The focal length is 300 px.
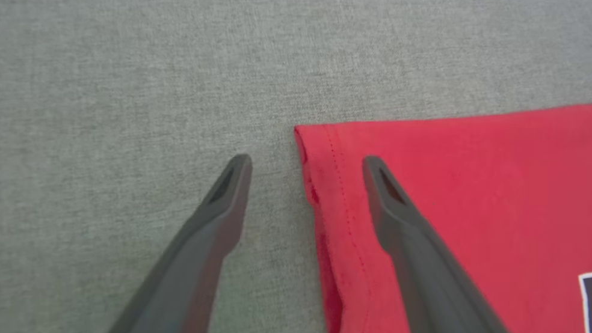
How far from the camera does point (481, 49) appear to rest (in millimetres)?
160

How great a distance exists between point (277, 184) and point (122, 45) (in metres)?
0.09

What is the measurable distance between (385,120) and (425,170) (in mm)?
33

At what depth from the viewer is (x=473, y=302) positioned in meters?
0.06

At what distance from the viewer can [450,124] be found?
0.15 metres

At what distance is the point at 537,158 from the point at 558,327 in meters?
0.09

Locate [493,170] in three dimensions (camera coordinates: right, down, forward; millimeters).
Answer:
(105, 2, 149)

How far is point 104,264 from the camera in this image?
0.394ft

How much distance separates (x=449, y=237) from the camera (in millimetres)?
139

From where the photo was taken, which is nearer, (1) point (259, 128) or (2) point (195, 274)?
(2) point (195, 274)

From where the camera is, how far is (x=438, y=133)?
0.482 ft

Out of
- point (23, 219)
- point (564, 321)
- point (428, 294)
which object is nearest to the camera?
point (428, 294)

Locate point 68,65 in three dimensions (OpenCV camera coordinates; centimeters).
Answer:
(-9.8, -4.4, 12.7)

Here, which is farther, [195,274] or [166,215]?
[166,215]

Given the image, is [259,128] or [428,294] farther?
[259,128]

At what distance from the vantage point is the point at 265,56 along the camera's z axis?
0.459 ft

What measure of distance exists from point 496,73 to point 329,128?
0.358 ft

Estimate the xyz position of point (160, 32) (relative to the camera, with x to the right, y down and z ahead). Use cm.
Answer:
(-6.3, -6.2, 13.5)

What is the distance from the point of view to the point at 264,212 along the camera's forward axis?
13.0cm

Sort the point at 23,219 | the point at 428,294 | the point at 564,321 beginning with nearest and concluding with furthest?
1. the point at 428,294
2. the point at 23,219
3. the point at 564,321

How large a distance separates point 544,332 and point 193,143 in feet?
0.64

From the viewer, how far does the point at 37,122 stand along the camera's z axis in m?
0.12

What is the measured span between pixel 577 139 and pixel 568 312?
0.10 meters
